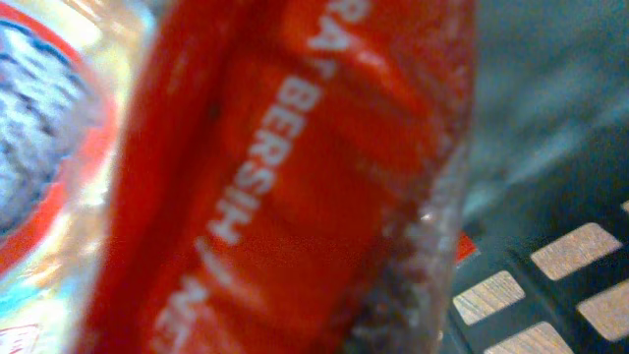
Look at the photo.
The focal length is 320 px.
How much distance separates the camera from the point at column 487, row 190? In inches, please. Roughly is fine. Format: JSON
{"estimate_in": 5}
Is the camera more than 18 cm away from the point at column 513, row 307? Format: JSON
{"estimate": false}
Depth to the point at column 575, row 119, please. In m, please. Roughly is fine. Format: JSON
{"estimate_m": 0.12}
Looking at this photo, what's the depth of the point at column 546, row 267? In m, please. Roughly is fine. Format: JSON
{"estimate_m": 0.12}
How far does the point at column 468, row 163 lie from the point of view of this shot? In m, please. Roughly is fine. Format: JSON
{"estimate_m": 0.12}
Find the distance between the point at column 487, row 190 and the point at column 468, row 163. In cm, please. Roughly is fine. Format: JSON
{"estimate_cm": 2}
